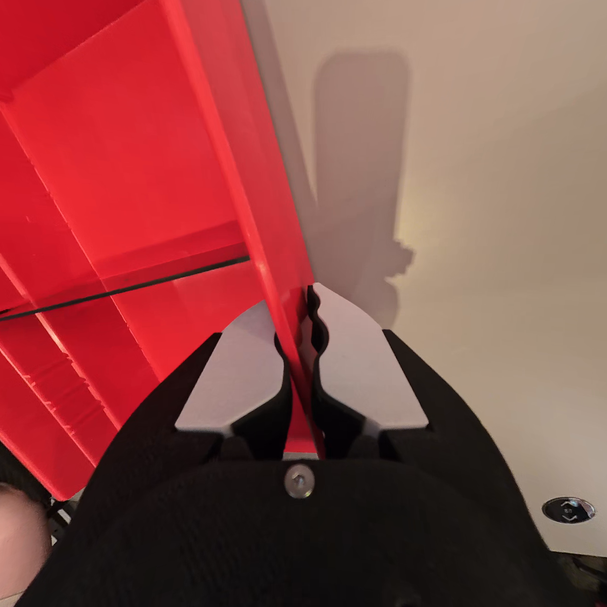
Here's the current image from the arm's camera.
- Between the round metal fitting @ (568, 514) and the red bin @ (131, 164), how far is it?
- Roughly 44.0 cm
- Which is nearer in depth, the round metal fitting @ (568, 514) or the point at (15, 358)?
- The point at (15, 358)
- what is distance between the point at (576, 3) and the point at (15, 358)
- Roughly 34.9 cm
